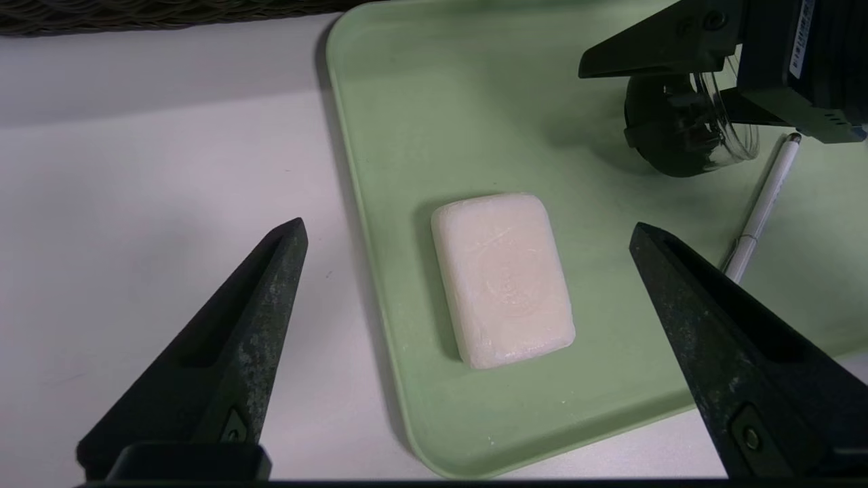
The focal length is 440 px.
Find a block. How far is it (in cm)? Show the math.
Pixel: (505, 278)
Edges: (484, 196), (522, 360)
Size in pixels = √((522 - 484)² + (360 - 196)²) = 168 px
True size ≈ 8.5 cm
Distance = focal length × true size / size in pixels = 440 × 8.5 / 168 = 22.3 cm
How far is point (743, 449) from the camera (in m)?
0.079
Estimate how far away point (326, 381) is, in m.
0.224
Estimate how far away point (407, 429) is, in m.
0.218
